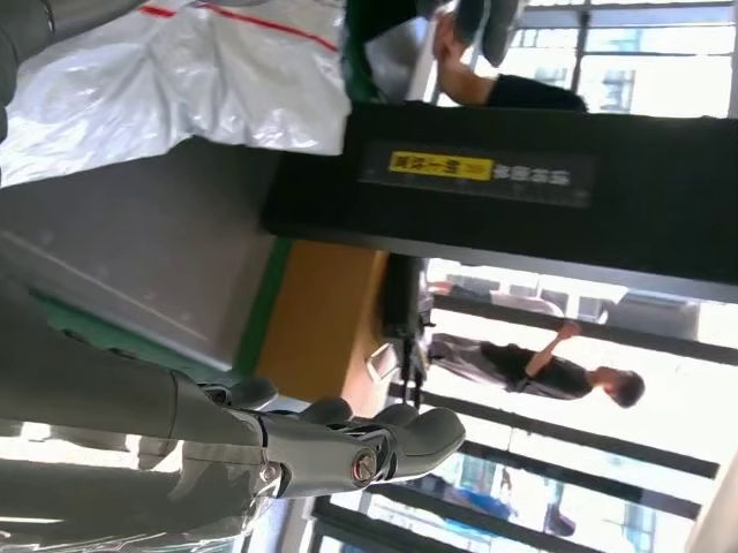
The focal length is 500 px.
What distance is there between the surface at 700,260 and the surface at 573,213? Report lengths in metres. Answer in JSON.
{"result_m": 0.095}

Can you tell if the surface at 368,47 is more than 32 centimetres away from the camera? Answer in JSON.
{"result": true}

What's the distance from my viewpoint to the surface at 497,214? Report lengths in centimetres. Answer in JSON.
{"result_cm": 43.5}

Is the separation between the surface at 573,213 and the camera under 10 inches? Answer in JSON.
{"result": false}

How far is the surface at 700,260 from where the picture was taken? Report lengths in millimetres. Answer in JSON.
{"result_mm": 386}

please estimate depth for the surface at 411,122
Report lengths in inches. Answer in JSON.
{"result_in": 19.3}

